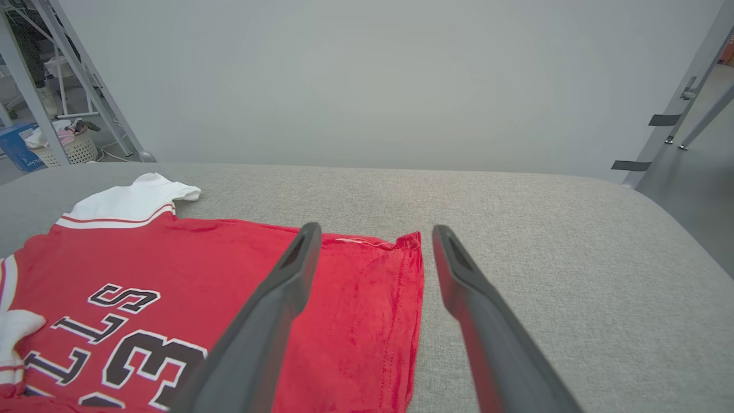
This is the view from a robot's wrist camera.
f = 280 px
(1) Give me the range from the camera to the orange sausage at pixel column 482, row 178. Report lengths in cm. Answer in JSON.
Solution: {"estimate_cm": null}
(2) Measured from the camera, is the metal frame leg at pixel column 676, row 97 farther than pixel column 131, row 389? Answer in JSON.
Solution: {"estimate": true}
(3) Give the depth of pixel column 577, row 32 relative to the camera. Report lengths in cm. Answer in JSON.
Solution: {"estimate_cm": 41.1}
